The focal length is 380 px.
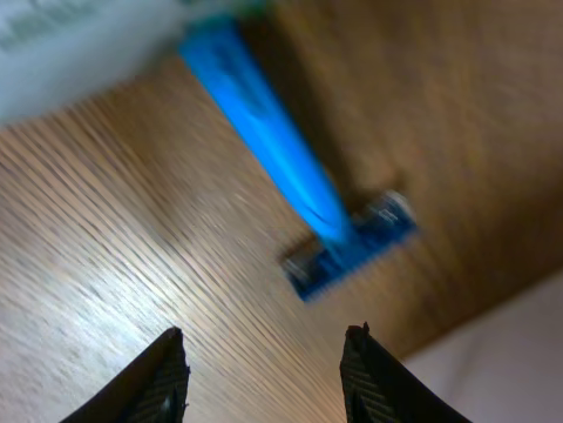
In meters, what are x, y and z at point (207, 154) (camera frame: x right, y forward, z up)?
(-0.018, 0.090, 0.014)

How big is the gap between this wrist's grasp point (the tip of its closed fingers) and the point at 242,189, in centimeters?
4.0

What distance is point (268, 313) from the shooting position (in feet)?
0.423

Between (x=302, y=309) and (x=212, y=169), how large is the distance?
0.065m

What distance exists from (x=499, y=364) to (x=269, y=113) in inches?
5.84

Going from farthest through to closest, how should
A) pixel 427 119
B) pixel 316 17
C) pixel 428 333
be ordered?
pixel 428 333
pixel 427 119
pixel 316 17

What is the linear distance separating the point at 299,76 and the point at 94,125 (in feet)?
0.151

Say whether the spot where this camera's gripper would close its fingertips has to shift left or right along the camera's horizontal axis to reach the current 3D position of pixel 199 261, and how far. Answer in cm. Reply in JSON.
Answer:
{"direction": "left", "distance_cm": 1.9}

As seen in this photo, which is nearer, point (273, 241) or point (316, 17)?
point (316, 17)

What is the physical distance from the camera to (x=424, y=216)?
0.127 metres

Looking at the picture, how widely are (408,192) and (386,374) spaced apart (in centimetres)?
6.4

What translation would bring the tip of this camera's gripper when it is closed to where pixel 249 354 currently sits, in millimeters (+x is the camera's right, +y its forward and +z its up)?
(-7, 43, -18)

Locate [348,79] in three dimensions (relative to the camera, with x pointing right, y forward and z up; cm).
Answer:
(1.6, 9.2, 3.2)

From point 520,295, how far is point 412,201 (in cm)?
9.5

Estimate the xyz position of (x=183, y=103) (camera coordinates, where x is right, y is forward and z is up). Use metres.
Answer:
(-0.021, 0.082, 0.023)

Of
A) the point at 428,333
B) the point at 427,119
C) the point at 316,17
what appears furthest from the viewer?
the point at 428,333

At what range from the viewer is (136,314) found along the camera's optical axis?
11.1 centimetres

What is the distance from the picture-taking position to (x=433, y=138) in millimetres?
110

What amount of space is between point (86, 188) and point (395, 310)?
121 millimetres

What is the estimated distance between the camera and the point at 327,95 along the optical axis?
92 mm

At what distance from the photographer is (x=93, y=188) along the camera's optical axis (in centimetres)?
8.6

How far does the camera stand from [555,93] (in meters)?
0.115

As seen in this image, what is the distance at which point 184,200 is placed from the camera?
0.095 metres

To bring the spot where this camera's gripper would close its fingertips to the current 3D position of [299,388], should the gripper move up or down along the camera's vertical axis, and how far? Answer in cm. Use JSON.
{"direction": "down", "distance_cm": 4.1}

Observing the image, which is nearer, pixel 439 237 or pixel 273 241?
pixel 273 241

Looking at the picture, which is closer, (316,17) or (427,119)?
(316,17)

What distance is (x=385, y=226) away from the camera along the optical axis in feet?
0.368
